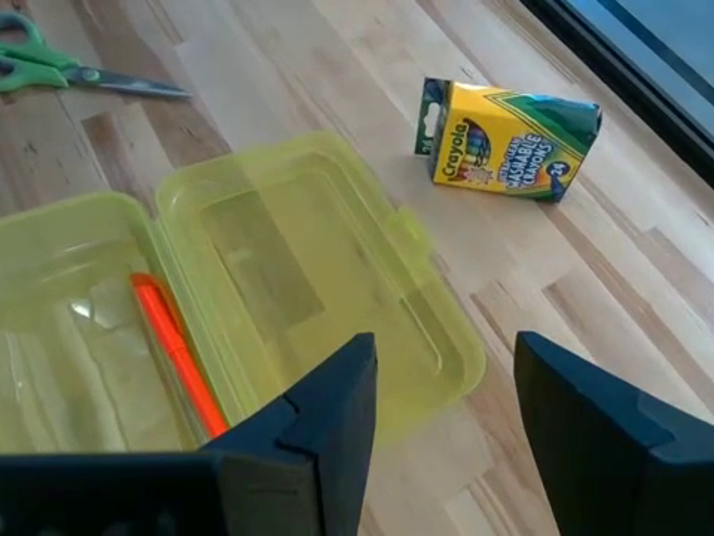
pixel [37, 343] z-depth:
0.31 metres
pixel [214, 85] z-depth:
0.41 metres
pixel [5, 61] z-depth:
0.41 metres
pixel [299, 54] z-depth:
0.43 metres
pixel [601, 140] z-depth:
0.39 metres
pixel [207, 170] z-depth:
0.36 metres
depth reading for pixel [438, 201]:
0.36 metres
